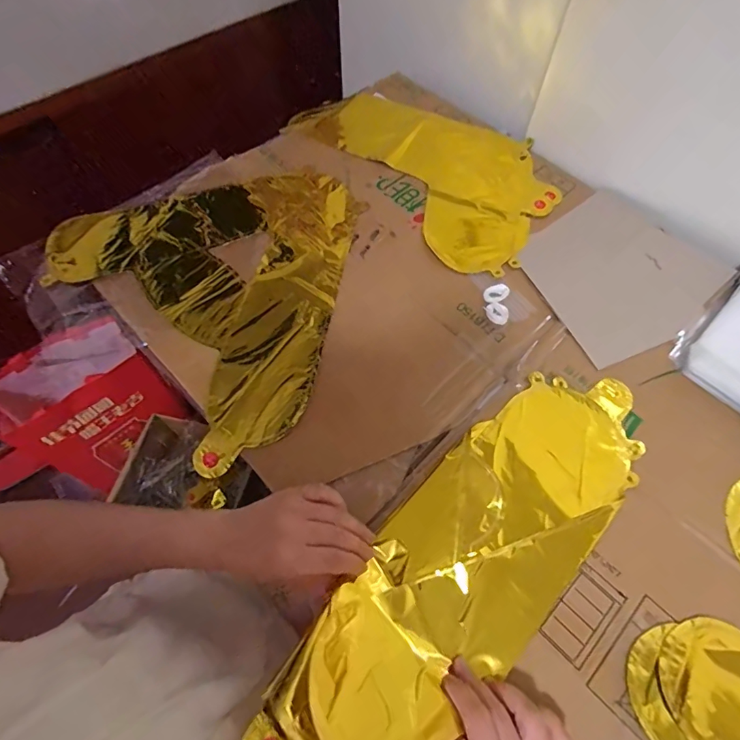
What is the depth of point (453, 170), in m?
0.625
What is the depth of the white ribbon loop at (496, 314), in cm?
49.9
